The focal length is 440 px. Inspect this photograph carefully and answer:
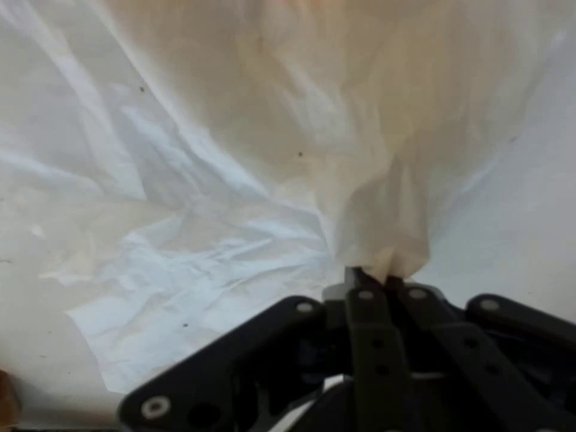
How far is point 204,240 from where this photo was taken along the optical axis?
0.583 feet

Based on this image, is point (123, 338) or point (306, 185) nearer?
point (306, 185)

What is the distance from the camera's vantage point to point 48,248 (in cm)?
17.3

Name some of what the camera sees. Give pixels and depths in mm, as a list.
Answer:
- paper towel (252, 143): 157 mm

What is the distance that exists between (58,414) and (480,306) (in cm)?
21.7

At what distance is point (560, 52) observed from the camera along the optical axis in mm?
146

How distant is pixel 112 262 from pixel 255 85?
9.3cm

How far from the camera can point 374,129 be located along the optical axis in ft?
0.512

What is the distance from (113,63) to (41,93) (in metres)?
0.025

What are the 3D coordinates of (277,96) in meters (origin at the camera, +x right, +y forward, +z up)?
(-0.004, 0.150, 0.041)

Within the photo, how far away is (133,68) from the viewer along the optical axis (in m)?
0.139

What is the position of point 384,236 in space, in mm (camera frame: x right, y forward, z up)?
(35, 161, -8)

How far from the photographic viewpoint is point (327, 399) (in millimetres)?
89

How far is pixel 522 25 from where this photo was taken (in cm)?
14.1

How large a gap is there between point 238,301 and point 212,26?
11.4cm

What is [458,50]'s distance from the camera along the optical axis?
14.7 centimetres

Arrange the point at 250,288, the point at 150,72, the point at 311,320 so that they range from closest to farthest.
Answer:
the point at 311,320
the point at 150,72
the point at 250,288

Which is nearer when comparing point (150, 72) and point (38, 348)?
point (150, 72)
